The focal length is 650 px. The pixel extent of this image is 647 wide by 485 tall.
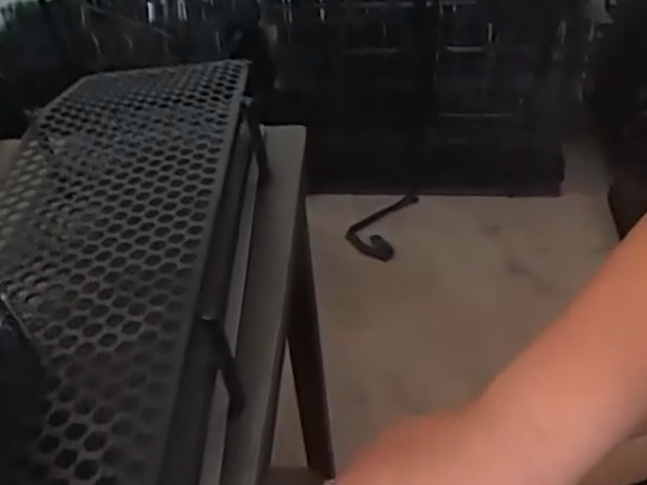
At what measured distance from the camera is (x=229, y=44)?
1.214m

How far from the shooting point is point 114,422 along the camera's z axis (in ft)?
0.815

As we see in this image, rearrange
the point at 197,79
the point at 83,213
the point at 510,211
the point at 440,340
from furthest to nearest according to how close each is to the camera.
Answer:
the point at 510,211, the point at 440,340, the point at 197,79, the point at 83,213

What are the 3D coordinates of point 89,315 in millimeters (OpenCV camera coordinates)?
(-107, 33, 297)

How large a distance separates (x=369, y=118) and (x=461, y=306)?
1.378 feet

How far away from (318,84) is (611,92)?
530 millimetres

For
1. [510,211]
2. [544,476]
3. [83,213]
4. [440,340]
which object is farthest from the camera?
[510,211]

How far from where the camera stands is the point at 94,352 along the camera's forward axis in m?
0.280

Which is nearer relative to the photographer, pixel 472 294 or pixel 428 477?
pixel 428 477

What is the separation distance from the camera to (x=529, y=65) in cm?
114.6

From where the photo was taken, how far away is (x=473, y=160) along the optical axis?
1.274 metres

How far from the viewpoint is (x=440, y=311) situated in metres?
1.141

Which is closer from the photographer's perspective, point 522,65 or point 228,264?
point 228,264

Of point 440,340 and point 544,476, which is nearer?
point 544,476

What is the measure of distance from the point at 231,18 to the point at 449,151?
481 mm

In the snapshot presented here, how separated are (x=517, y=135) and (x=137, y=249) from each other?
3.428 feet

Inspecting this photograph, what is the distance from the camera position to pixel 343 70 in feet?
3.924

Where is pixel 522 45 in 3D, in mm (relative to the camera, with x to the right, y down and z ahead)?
(341, -339, 1122)

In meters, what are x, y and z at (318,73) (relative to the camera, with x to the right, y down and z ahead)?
(-0.010, -0.312, 1.205)

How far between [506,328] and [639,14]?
560 millimetres

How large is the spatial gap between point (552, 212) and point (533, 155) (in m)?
0.117

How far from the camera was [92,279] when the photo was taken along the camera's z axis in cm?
31.7

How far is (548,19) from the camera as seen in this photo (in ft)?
3.602
